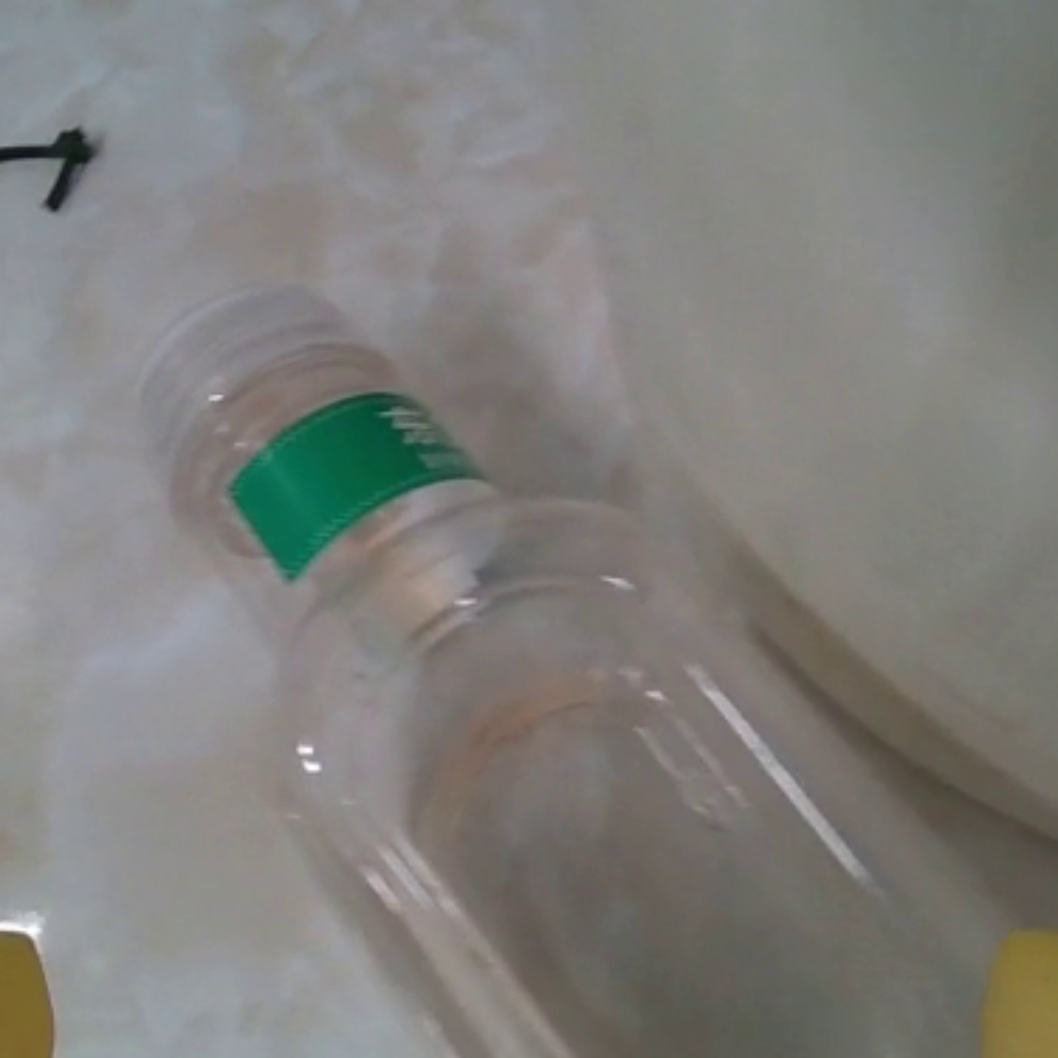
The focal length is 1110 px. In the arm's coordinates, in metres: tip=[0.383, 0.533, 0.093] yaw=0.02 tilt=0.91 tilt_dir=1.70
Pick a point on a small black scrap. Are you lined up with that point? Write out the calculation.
Small black scrap: pixel (71, 148)
Going straight down, the gripper lands at: (591, 1034)
Gap right in the picture ≈ -0.106 m
Gap up in the picture ≈ 0.180 m
Picture right, in the arm's axes = (cos(yaw), sin(yaw)) = (cos(0.02), sin(0.02)) = (1.000, 0.020)
Picture up, in the arm's axes = (-sin(yaw), cos(yaw)) = (-0.020, 1.000)
Move = gap right * picture right + gap up * picture up = -0.106 * (1.000, 0.020) + 0.180 * (-0.020, 1.000) = (-0.110, 0.178) m
Goal = tip + move = (0.383, 0.533) + (-0.110, 0.178) = (0.273, 0.711) m
Length of the move = sqrt((-0.110)^2 + 0.178^2) = 0.209 m
Lined up (within 0.02 m)? 0.209 >= 0.02, so no
